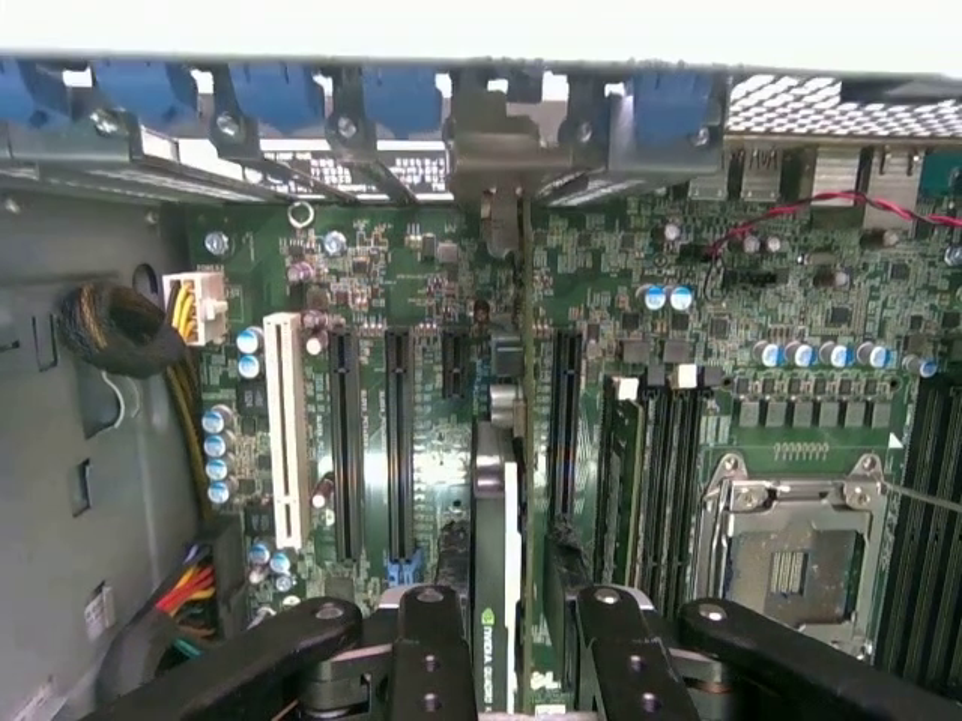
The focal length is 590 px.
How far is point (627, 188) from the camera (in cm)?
13.5
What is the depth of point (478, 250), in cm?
21.3
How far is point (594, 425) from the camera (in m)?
0.226
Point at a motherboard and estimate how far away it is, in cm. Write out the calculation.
Position in the image: (710, 413)
Edges: (207, 460), (912, 443)
Apparent span = √((912 - 207)² + (460 - 443)²) = 705 px
True span ≈ 27.3 cm
Distance from the camera = focal length · true span / apparent span = 590 · 27.3 / 705 = 22.8 cm
